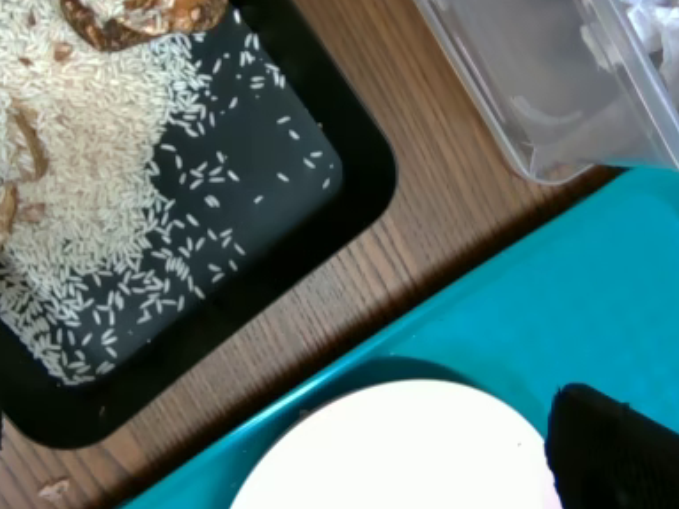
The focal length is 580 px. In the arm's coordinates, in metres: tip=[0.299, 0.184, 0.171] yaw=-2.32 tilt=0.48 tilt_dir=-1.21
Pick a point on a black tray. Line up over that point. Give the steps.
Black tray: pixel (68, 415)
Spot straight below the gripper: (188, 263)
Gap right in the picture ≈ -0.051 m
Gap up in the picture ≈ -0.061 m
Picture right, in the arm's axes = (cos(yaw), sin(yaw)) = (cos(-2.32), sin(-2.32)) = (-0.681, -0.732)
Picture up, in the arm's axes = (-sin(yaw), cos(yaw)) = (0.732, -0.681)
Move = gap right × picture right + gap up × picture up = -0.051 × (-0.681, -0.732) + (-0.061) × (0.732, -0.681) = (-0.010, 0.079) m
Goal = tip + move = (0.299, 0.184) + (-0.010, 0.079) = (0.289, 0.263) m
Length of the move = √((-0.010)² + 0.079²) = 0.080 m
Already lined up (within 0.02 m)? 0.080 ≥ 0.02, so no
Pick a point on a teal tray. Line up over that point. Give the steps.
Teal tray: pixel (616, 305)
Spot straight below the gripper: (188, 263)
Gap right in the picture ≈ 0.235 m
Gap up in the picture ≈ -0.028 m
Picture right, in the arm's axes = (cos(yaw), sin(yaw)) = (cos(-2.32), sin(-2.32)) = (-0.681, -0.732)
Picture up, in the arm's axes = (-sin(yaw), cos(yaw)) = (0.732, -0.681)
Move = gap right × picture right + gap up × picture up = 0.235 × (-0.681, -0.732) + (-0.028) × (0.732, -0.681) = (-0.181, -0.153) m
Goal = tip + move = (0.299, 0.184) + (-0.181, -0.153) = (0.118, 0.031) m
Length of the move = √((-0.181)² + (-0.153)²) = 0.237 m
Already lined up (within 0.02 m)? 0.237 ≥ 0.02, so no
